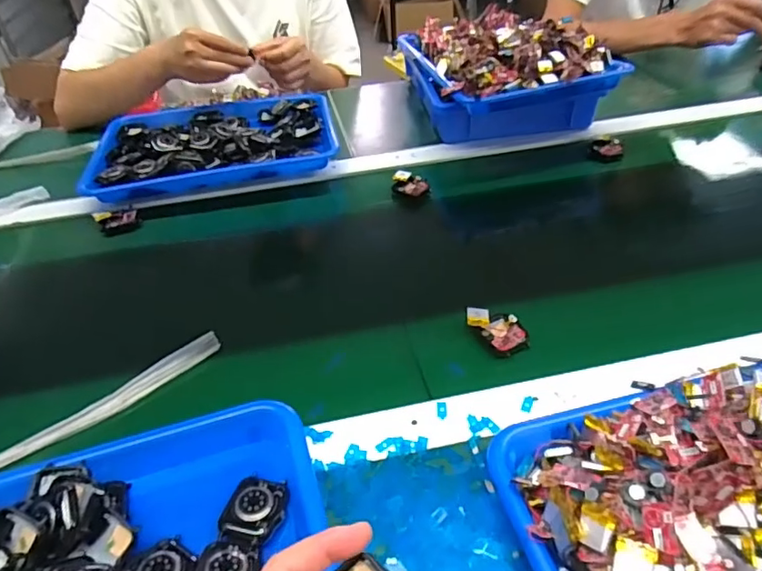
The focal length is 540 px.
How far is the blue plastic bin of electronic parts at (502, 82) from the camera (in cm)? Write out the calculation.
Edges: (414, 87), (632, 65)
True span ≈ 32.7 cm
Span in the image = √((632 − 414)² + (87 − 65)²) = 219 px
Depth = focal length × true span / span in the image = 540 × 32.7 / 219 = 80.6 cm
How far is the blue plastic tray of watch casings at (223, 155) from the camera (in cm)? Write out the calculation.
Edges: (77, 184), (339, 145)
True span ≈ 38.9 cm
Span in the image = √((339 − 77)² + (184 − 145)²) = 265 px
Depth = focal length × true span / span in the image = 540 × 38.9 / 265 = 79.3 cm
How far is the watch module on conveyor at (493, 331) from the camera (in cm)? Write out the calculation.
Edges: (469, 307), (514, 353)
True span ≈ 5.8 cm
Span in the image = √((514 − 469)² + (353 − 307)²) = 64 px
Depth = focal length × true span / span in the image = 540 × 5.8 / 64 = 48.9 cm
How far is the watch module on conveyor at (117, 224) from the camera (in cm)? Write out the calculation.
Edges: (97, 224), (141, 220)
True span ≈ 5.5 cm
Span in the image = √((141 − 97)² + (224 − 220)²) = 44 px
Depth = focal length × true span / span in the image = 540 × 5.5 / 44 = 67.5 cm
